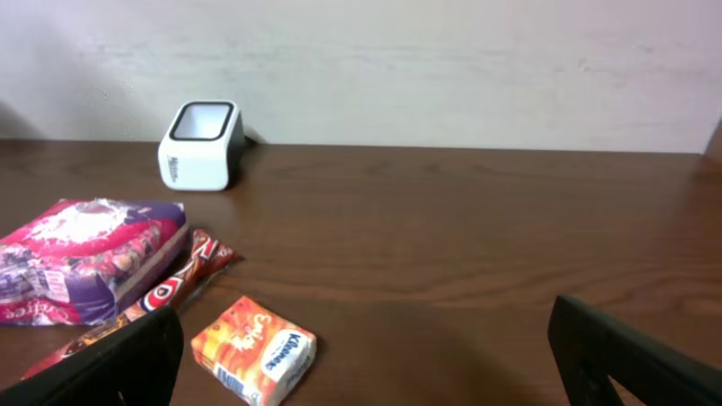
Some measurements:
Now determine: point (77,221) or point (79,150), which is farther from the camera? point (79,150)
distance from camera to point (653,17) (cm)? approximately 50.1 centimetres
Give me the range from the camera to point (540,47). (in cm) approximately 52.4 centimetres
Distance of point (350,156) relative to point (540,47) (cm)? approximately 31.8 centimetres
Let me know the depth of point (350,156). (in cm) approximately 57.4 centimetres
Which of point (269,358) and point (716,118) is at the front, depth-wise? point (269,358)
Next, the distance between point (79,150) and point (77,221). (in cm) approximately 36.7 centimetres
